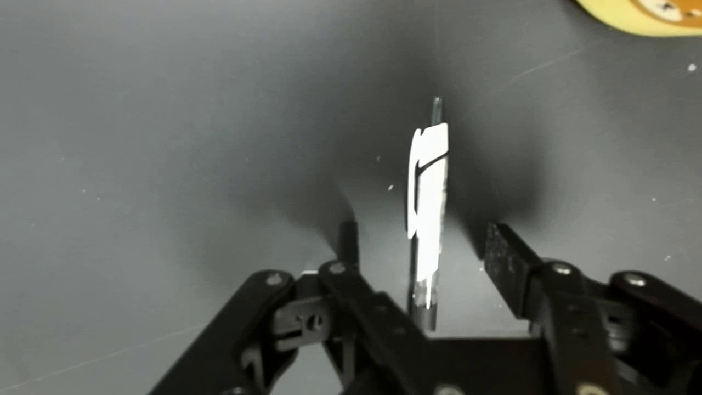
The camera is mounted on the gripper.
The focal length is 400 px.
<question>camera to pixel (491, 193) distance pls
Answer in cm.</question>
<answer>16.6cm</answer>
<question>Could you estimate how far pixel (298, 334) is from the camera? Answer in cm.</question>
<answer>11.7cm</answer>
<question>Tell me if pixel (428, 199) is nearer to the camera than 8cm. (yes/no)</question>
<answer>no</answer>
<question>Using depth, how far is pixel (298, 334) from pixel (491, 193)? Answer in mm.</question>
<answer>97mm</answer>
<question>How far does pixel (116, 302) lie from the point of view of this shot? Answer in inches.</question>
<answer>7.1in</answer>
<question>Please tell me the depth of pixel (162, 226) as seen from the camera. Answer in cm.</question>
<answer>16.9cm</answer>
